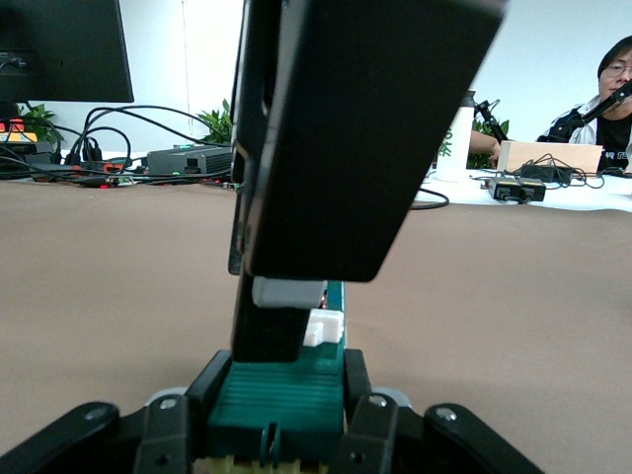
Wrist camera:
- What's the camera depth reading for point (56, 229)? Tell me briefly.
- Depth: 40.6 cm.
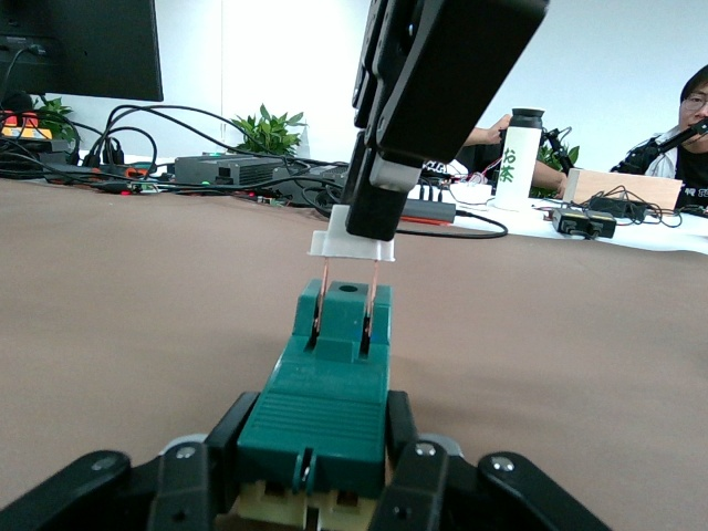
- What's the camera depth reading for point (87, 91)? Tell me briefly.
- Depth: 80.0 cm.
